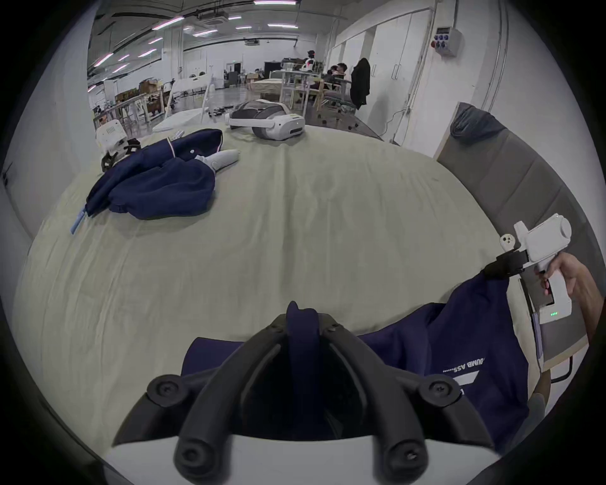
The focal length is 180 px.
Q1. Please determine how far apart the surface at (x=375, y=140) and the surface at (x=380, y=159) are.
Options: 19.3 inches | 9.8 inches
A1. 9.8 inches

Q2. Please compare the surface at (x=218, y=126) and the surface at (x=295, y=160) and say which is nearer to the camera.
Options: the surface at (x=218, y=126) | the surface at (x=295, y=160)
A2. the surface at (x=295, y=160)

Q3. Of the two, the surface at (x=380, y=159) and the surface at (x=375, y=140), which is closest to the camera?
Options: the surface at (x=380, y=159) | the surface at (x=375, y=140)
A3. the surface at (x=380, y=159)

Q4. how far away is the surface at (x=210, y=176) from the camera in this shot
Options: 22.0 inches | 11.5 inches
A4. 11.5 inches

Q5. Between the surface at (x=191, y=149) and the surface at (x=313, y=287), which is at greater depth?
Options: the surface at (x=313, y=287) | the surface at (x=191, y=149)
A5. the surface at (x=191, y=149)

